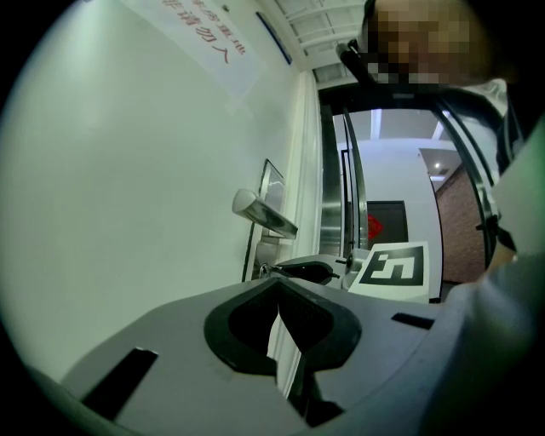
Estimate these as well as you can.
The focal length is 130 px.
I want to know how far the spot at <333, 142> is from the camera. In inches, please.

29 inches

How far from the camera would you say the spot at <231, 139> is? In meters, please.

0.16 meters

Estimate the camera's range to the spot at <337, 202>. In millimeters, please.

623 millimeters

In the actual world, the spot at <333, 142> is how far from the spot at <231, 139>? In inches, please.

32 inches

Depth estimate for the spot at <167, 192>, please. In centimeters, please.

10 centimeters

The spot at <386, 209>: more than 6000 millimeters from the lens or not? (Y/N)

N

